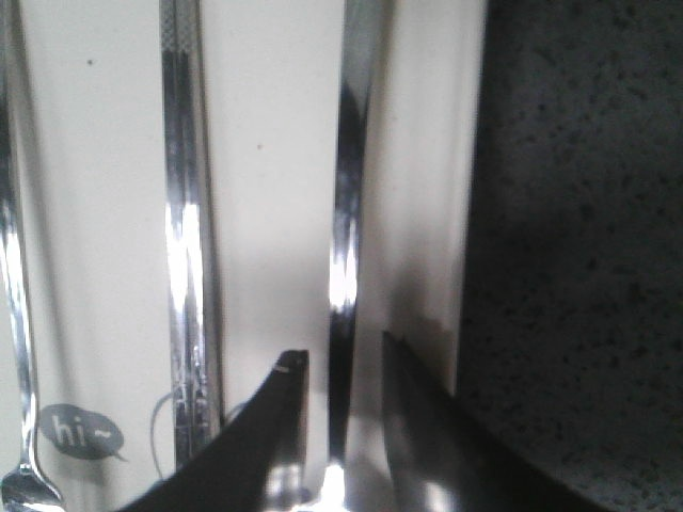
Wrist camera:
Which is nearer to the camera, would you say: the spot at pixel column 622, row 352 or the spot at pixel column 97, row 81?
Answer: I'd say the spot at pixel column 622, row 352.
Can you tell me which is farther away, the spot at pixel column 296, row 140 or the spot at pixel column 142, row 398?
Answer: The spot at pixel column 142, row 398 sits farther back.
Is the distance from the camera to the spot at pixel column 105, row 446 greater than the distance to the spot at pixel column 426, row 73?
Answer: Yes
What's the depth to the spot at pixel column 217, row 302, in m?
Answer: Maybe 0.142 metres.
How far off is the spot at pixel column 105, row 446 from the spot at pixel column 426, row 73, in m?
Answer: Looks like 0.145 metres.
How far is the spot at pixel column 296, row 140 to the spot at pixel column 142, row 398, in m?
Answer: Approximately 0.090 metres.
